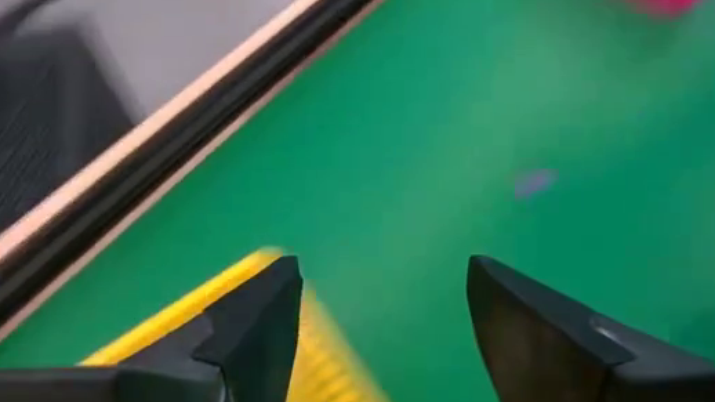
Prompt: distance from camera to the point at [674, 326], in millimetres? Digits only.
Response: 261

Prompt: For the point at [370, 14] and the point at [704, 297], whose distance to the camera is larger?
Response: point at [370, 14]

Prompt: quick check: the point at [570, 322] or the point at [210, 148] closer to cam?
Response: point at [570, 322]

Prompt: Range to the point at [336, 29], in millimetres? Digits only.
Response: 331

Prompt: Give the 3D distance separating the point at [336, 29] and the point at [674, 326]. Give it in millimetres. Digits only.
Response: 290

